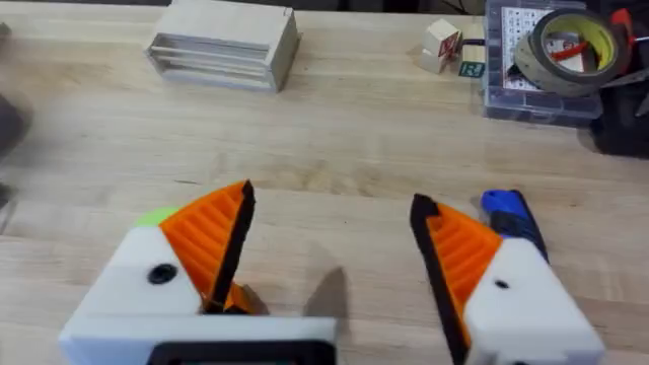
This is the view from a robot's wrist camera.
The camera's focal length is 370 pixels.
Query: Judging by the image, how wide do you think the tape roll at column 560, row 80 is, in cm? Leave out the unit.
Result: 11.1
